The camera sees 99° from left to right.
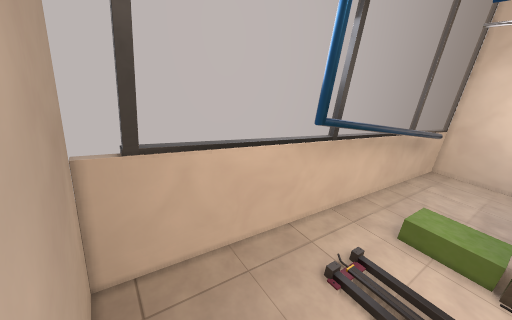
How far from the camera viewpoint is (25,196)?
265 millimetres

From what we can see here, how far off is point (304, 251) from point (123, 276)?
0.87 m

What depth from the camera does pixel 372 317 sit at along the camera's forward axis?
89.6 cm

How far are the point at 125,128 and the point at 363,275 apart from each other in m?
1.21

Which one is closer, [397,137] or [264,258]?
[264,258]

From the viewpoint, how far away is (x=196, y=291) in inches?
35.97

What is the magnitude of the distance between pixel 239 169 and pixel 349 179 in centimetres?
106.7

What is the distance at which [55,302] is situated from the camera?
13.41 inches

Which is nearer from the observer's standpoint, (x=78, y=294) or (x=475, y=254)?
(x=78, y=294)

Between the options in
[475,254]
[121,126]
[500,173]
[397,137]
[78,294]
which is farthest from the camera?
[500,173]

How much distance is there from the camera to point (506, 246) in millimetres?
1229

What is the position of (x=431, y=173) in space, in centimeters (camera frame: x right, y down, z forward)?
(233.3, 17.9, 292.6)

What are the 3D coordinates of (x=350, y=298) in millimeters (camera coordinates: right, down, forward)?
(416, 609, 969)

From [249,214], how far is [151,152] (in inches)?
24.64

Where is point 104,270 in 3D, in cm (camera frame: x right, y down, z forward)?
(-58.4, 42.6, 84.9)

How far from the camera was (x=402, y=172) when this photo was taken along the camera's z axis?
7.804 feet

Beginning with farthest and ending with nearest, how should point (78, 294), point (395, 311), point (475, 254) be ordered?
point (475, 254)
point (395, 311)
point (78, 294)

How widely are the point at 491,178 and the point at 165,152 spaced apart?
352.6 centimetres

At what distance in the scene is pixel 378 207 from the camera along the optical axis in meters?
1.82

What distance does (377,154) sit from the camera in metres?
1.88

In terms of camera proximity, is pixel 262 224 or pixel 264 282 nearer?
pixel 264 282

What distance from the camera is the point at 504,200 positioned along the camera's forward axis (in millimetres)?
2308

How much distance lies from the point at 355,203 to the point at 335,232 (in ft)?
1.76
